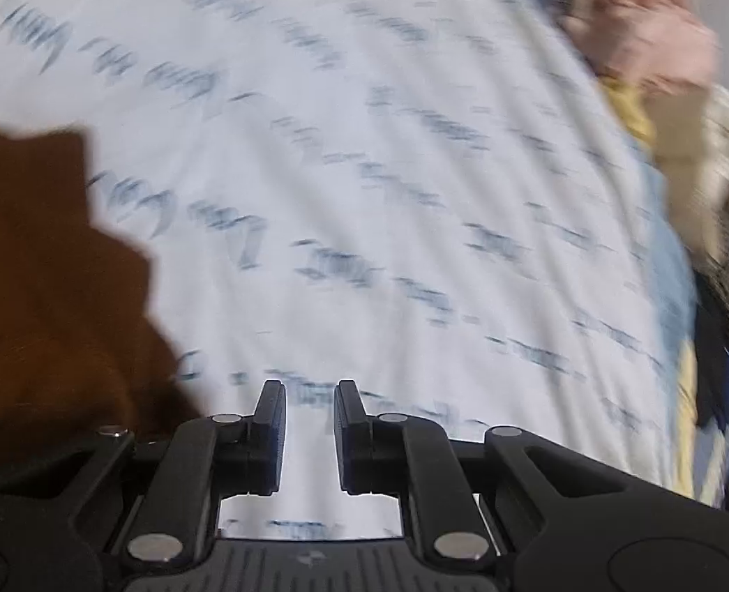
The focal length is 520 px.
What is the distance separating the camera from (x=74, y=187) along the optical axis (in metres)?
0.178

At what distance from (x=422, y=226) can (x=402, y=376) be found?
9.3cm

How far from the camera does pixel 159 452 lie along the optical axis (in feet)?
0.282

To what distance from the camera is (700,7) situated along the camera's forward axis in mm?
1392

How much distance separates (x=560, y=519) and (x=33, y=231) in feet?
0.594

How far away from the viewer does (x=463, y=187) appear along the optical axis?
0.335 metres

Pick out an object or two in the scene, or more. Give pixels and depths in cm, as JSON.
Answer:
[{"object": "printed bedsheet", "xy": [317, 84], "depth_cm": 27.6}]

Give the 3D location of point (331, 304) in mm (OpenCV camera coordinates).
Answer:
(-15, 4, 245)

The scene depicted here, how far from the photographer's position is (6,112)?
169mm

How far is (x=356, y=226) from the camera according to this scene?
270mm

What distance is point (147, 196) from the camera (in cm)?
20.1

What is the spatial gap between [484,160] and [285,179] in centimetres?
17.2

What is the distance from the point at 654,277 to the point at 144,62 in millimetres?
501

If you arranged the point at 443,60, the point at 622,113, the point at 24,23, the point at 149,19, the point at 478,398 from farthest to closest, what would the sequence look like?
the point at 622,113 → the point at 443,60 → the point at 478,398 → the point at 149,19 → the point at 24,23

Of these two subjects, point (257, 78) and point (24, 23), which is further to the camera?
point (257, 78)

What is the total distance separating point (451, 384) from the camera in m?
0.280

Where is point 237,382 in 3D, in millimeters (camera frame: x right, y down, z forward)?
(-48, 33, 194)

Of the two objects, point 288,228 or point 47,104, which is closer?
point 47,104
